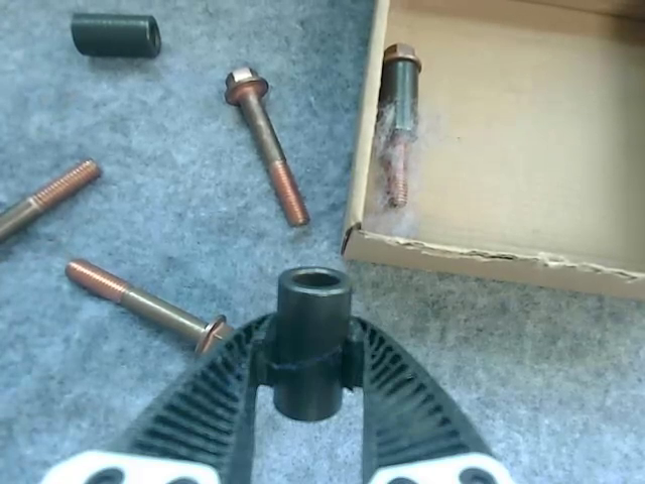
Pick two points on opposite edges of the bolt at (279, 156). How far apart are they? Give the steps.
Real span ≈ 7.0 cm
Edge pixels: (235, 69), (307, 209)
Apparent span = √((307 − 235)² + (209 − 69)²) = 157 px
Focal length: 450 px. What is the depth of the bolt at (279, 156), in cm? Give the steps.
Distance from the camera = focal length × real span / apparent span = 450 × 7.0 / 157 = 20.1 cm
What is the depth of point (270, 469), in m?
0.179
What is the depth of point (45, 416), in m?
0.178
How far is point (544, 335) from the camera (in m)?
0.200
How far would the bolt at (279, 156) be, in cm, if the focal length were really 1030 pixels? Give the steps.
Distance from the camera = focal length × real span / apparent span = 1030 × 7.0 / 157 = 45.9 cm
